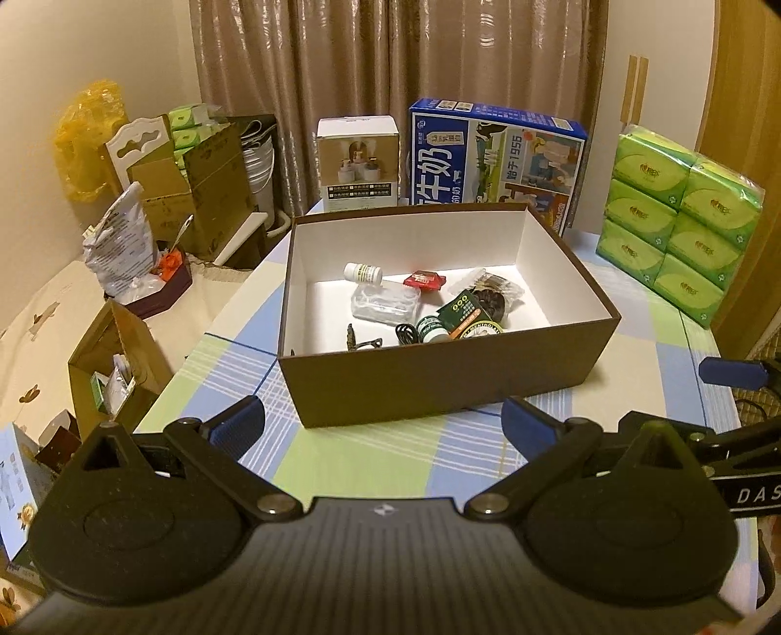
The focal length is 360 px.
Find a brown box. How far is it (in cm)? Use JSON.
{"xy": [551, 342], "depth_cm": 32.1}
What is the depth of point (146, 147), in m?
1.111
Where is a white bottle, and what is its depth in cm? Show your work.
Location: (356, 272)
Endpoints: (343, 271), (382, 276)
Span in the image = sqrt((382 - 343)^2 + (276 - 271)^2) = 39 px
Physical span: about 5.2 cm
Depth = focal length * physical span / span in the image = 360 * 5.2 / 39 = 48.0 cm
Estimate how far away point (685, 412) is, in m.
0.344
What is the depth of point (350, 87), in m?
1.318
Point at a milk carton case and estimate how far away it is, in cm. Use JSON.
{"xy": [473, 153], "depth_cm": 52.0}
